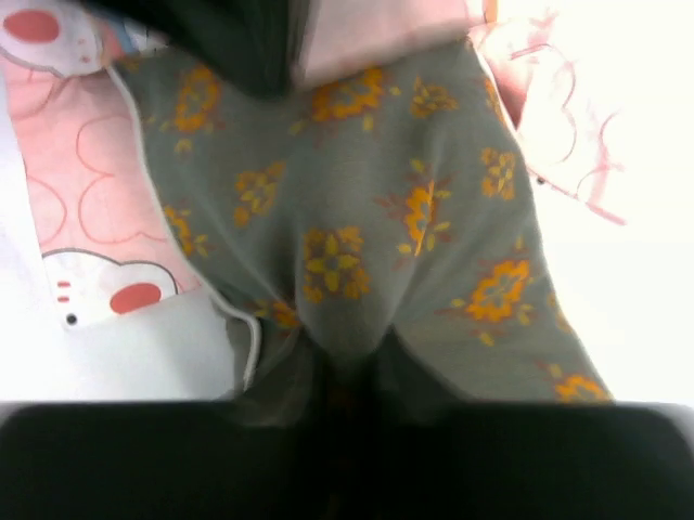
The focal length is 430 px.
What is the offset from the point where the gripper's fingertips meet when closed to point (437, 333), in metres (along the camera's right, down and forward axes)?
(0.031, 0.000, -0.007)

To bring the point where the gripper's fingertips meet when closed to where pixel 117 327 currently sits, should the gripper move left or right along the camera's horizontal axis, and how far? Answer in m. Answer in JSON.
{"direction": "left", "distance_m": 0.108}

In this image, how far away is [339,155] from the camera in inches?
5.15

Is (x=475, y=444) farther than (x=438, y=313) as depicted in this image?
No

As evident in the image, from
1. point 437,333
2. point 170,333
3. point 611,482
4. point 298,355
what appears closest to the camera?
point 611,482

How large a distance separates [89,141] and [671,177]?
0.30 m

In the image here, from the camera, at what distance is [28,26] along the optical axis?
19.5 cm

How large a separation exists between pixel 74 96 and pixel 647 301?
0.30 m

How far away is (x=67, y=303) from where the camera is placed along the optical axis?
19.7cm

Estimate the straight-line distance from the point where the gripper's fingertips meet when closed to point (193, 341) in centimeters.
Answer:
8.9

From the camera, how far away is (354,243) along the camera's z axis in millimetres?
119

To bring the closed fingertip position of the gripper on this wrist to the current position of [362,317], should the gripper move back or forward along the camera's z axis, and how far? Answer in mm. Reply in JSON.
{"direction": "back", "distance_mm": 34}

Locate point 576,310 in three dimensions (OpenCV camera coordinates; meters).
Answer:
(0.112, 0.024, 0.208)

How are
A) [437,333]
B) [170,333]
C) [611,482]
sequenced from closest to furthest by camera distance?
[611,482] < [437,333] < [170,333]

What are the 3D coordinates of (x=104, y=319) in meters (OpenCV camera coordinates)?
(-0.116, 0.027, 0.198)

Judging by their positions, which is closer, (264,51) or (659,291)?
(264,51)

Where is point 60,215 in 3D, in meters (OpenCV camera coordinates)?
(-0.139, -0.023, 0.200)

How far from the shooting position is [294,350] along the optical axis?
0.363 ft

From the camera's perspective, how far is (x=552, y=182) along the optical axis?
21.9cm

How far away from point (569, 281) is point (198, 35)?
193 mm

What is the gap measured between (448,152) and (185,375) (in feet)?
0.50

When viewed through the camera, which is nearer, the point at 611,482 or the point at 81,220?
the point at 611,482

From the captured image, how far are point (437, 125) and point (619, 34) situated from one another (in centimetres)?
17.7

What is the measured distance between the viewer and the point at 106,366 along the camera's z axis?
194 mm

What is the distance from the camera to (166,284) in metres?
0.20

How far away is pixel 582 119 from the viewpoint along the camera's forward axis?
22.5cm

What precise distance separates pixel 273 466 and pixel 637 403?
21.9 cm
